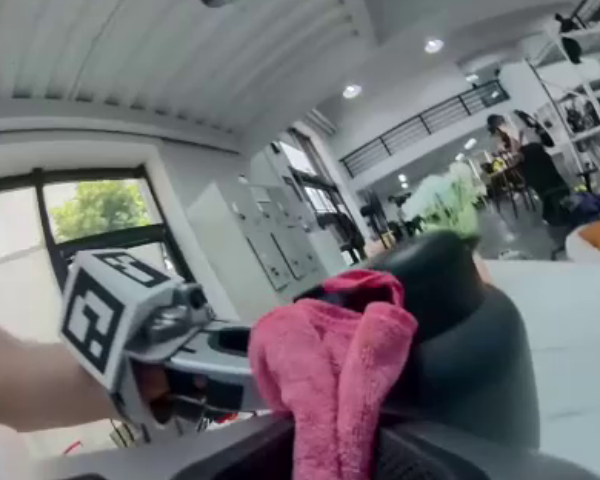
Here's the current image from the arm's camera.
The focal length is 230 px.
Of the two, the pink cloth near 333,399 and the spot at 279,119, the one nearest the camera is the pink cloth near 333,399.
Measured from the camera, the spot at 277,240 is 189.8 centimetres away.
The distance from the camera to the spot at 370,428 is 6.5 centimetres.
